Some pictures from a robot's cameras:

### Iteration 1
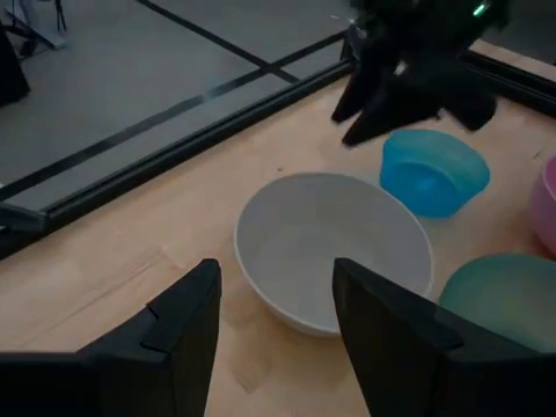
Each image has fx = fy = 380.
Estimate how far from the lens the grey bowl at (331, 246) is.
Roughly 40.7 cm.
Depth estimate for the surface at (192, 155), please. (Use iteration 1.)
Roughly 48.0 cm.

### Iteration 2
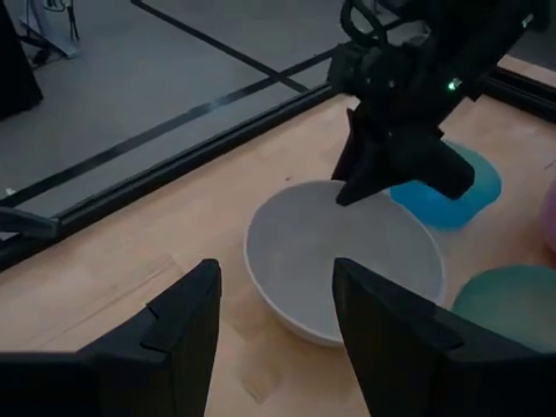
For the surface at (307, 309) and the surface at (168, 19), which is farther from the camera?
The surface at (168, 19).

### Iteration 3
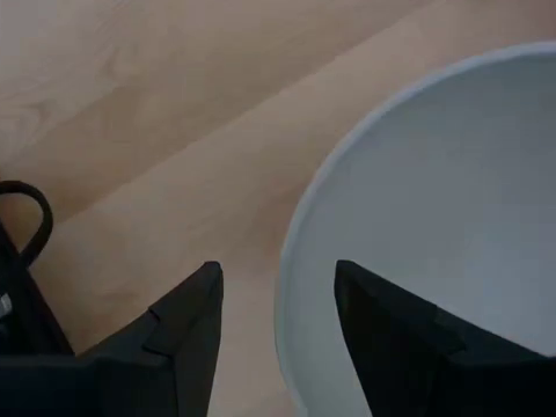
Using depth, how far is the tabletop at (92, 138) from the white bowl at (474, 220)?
Roughly 18.8 cm.

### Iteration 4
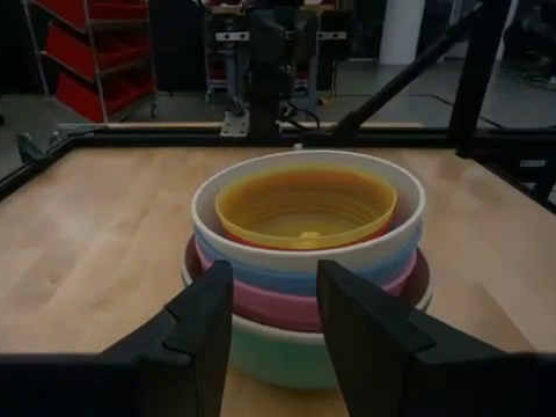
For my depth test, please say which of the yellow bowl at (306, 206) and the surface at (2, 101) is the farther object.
The surface at (2, 101).
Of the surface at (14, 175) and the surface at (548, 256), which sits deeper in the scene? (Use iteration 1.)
The surface at (14, 175).
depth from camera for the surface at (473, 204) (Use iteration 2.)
Roughly 43.8 cm.
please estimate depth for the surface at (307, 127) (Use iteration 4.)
Roughly 72.8 cm.
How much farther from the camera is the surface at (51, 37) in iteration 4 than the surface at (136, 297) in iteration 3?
238.2 cm.
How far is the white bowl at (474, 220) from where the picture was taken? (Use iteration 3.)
Roughly 17.5 cm.
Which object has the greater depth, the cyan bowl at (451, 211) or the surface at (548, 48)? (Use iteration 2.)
The surface at (548, 48).
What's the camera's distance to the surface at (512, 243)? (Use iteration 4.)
Roughly 42.6 cm.
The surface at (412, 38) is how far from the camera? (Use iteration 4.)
Roughly 494.1 cm.
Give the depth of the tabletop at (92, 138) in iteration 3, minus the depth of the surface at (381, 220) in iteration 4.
-4.1 cm.
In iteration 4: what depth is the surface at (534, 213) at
Roughly 49.2 cm.
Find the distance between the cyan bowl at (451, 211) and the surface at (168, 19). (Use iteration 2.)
Roughly 274.4 cm.
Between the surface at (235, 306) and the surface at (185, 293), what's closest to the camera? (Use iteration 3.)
The surface at (185, 293).
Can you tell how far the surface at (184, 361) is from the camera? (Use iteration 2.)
Roughly 6.4 cm.
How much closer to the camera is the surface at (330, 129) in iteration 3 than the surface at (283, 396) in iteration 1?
11.9 cm.
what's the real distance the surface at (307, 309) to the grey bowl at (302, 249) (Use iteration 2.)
Roughly 6.3 cm.
